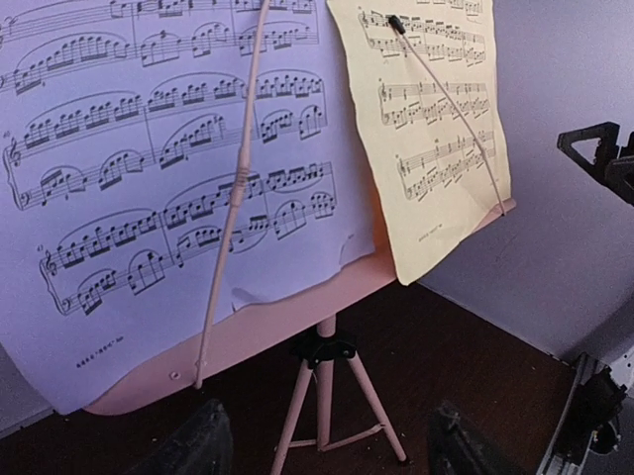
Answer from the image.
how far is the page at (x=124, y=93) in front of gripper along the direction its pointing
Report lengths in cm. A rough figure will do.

5

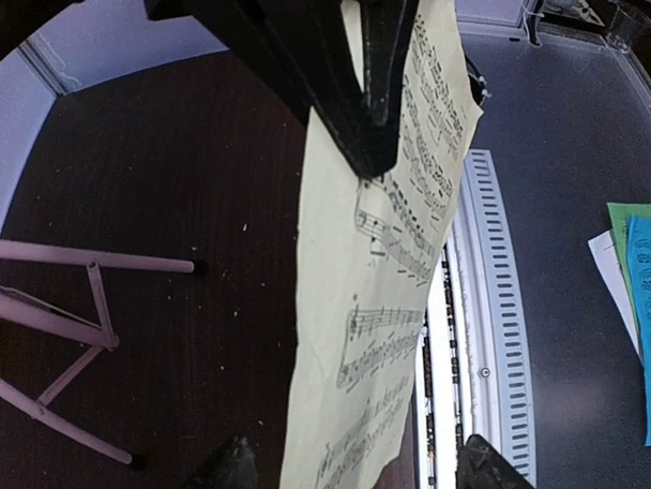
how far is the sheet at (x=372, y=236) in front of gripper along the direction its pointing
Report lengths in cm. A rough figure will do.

4

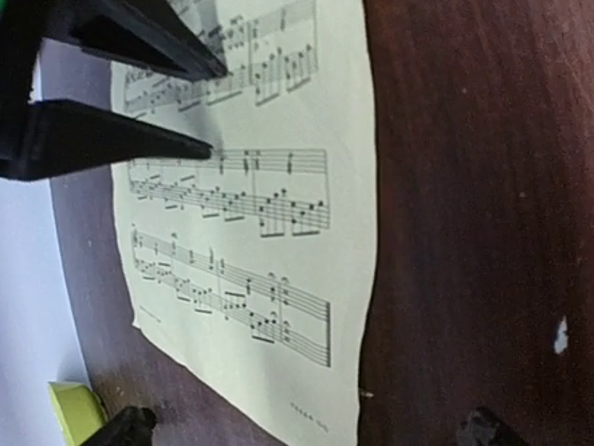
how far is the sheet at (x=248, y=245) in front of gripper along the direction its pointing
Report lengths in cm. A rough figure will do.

9

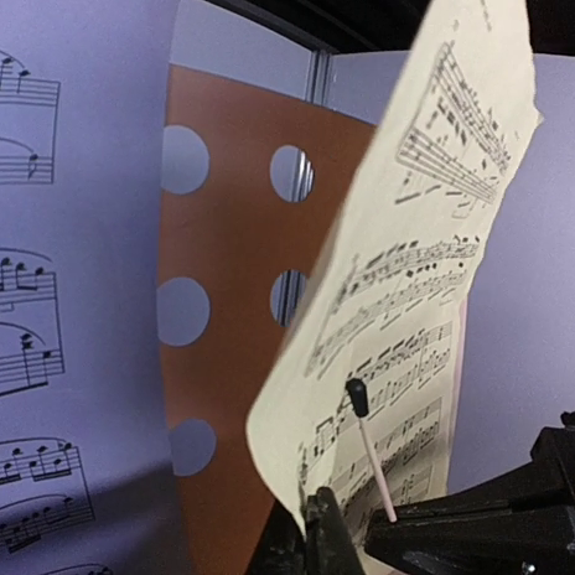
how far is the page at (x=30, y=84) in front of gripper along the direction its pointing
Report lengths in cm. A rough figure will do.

2

